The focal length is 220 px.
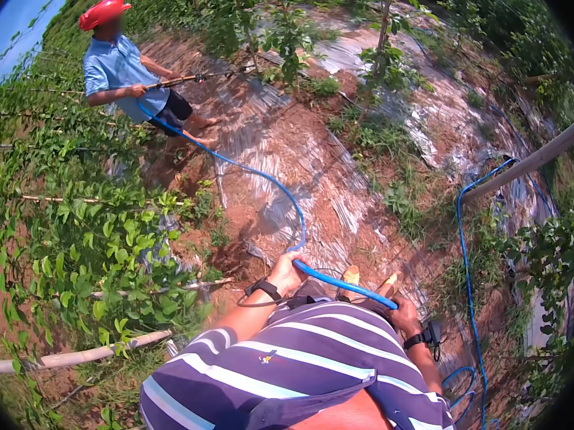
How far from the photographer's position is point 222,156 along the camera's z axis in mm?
1633

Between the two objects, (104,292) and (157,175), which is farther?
(157,175)

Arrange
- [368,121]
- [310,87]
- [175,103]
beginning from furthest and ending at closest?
[310,87]
[368,121]
[175,103]

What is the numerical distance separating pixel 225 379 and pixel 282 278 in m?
0.362

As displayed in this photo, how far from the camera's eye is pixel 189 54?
2.279 m

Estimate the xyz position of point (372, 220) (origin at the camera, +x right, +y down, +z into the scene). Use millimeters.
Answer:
(549, 39, 1347)

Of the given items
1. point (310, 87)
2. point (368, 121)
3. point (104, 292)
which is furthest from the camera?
point (310, 87)

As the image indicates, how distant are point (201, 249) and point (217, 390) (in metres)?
1.478

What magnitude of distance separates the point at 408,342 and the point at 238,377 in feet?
1.511

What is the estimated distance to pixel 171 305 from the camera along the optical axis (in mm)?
974

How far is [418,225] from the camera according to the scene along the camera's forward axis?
4.034 feet

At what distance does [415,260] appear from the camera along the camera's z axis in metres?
1.234

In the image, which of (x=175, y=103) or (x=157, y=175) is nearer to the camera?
(x=175, y=103)

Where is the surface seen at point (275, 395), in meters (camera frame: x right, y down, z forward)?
(-0.009, 0.174, 0.160)

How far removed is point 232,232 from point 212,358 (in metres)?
1.326

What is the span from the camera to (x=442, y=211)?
1.207 meters

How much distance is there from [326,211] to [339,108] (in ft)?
2.852

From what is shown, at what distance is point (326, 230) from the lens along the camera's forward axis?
139.2 centimetres

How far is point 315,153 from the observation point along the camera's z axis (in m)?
1.569

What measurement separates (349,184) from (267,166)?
59.8cm

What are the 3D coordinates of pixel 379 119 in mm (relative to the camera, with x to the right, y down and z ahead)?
(748, -752, 1532)

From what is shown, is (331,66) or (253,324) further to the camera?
(331,66)

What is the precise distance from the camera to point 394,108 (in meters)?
1.478
